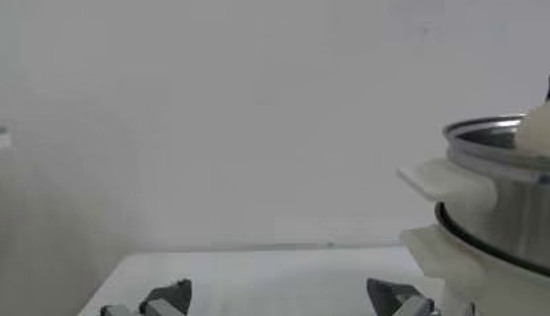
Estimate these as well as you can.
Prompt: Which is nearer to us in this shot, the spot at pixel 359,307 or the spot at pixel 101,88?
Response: The spot at pixel 359,307.

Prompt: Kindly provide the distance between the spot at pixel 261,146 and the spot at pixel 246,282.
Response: 204mm.

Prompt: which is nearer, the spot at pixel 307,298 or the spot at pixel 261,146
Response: The spot at pixel 307,298.

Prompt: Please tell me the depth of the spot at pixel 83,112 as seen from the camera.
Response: 661mm.

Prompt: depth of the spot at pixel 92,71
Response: 650mm.

